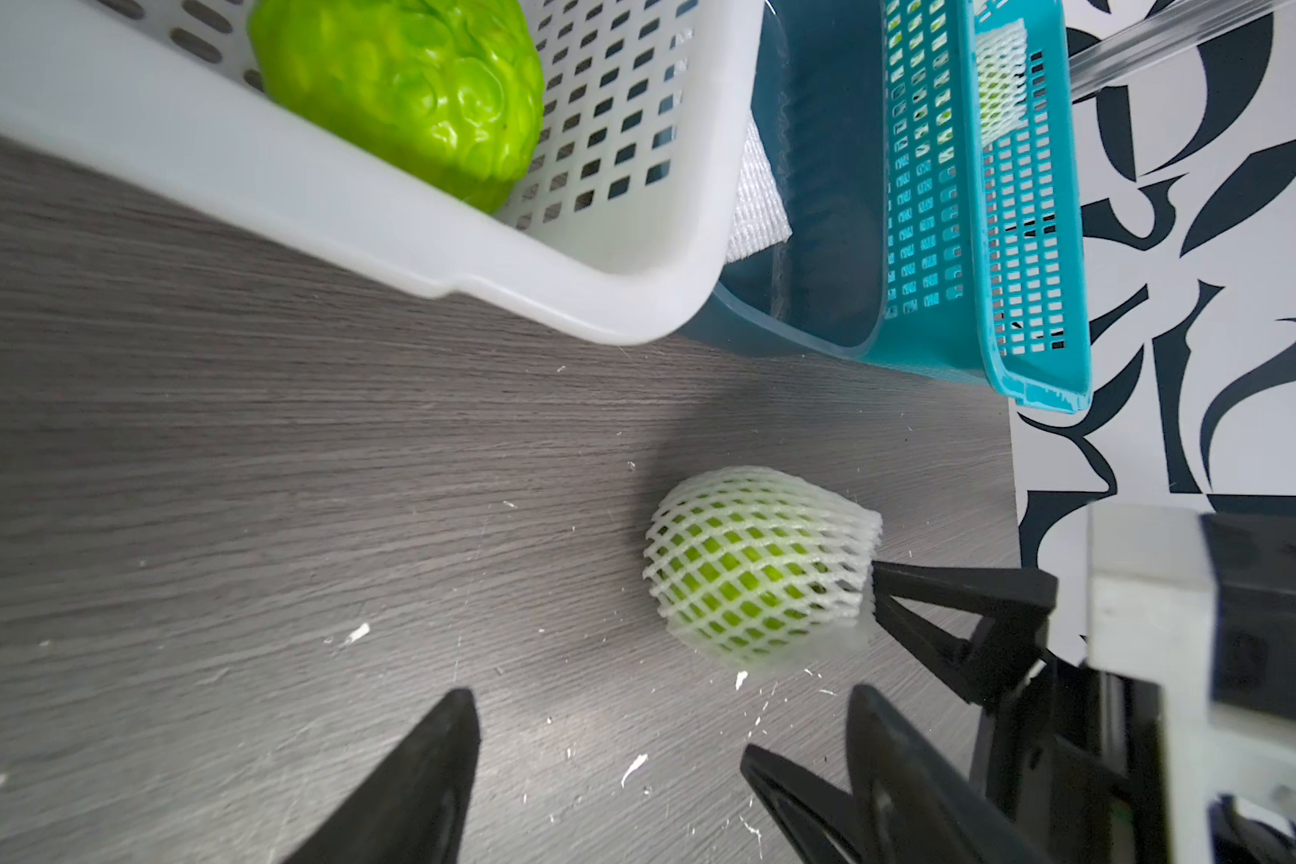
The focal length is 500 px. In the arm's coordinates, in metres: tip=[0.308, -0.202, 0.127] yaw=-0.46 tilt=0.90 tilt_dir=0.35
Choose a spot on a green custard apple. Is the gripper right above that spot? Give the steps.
Green custard apple: at (416, 76)
Going straight down, the gripper lands at: (448, 621)
Gap right in the image ≈ -0.038 m
Gap up in the image ≈ 0.129 m
Image right, in the arm's axes = (cos(yaw), sin(yaw)) = (cos(-0.46), sin(-0.46)) = (0.896, -0.444)
Image up, in the arm's axes = (-sin(yaw), cos(yaw)) = (0.444, 0.896)
Move = gap right × image right + gap up × image up = -0.038 × (0.896, -0.444) + 0.129 × (0.444, 0.896) = (0.023, 0.132) m
Target = tip + move = (0.308, -0.202) + (0.023, 0.132) = (0.331, -0.070) m
Distance to move = √(0.023² + 0.132²) = 0.134 m
Lined up (within 0.02 m)? 0.134 ≥ 0.02, so no
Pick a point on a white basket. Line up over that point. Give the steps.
White basket: at (92, 82)
Going straight down, the gripper lands at: (448, 621)
Gap right in the image ≈ -0.081 m
Gap up in the image ≈ 0.082 m
Image right, in the arm's axes = (cos(yaw), sin(yaw)) = (cos(-0.46), sin(-0.46)) = (0.896, -0.444)
Image up, in the arm's axes = (-sin(yaw), cos(yaw)) = (0.444, 0.896)
Move = gap right × image right + gap up × image up = -0.081 × (0.896, -0.444) + 0.082 × (0.444, 0.896) = (-0.036, 0.109) m
Target = tip + move = (0.308, -0.202) + (-0.036, 0.109) = (0.272, -0.093) m
Distance to move = √((-0.036)² + 0.109²) = 0.115 m
Lined up already (within 0.02 m)? 0.115 ≥ 0.02, so no
